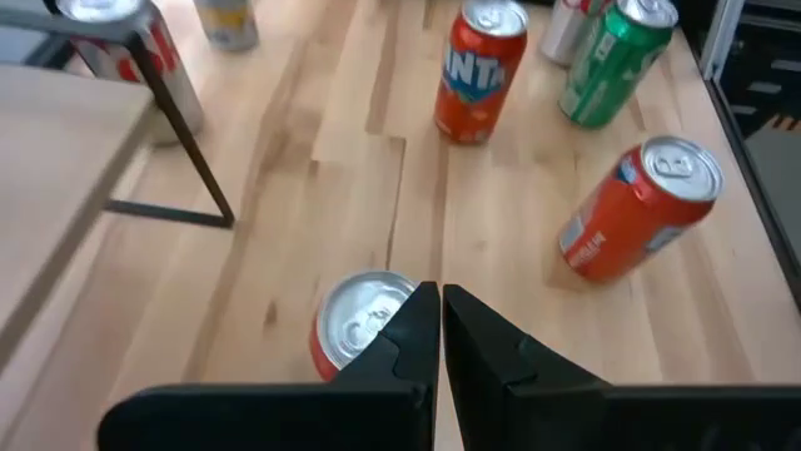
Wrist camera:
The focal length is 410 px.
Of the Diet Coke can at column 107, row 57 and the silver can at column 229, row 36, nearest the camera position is the Diet Coke can.
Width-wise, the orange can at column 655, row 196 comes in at 0.063 meters.
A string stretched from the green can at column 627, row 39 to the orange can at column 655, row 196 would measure 0.181 meters.
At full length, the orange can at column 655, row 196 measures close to 0.126 meters.
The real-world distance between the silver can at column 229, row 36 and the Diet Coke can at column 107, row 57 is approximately 0.163 meters.
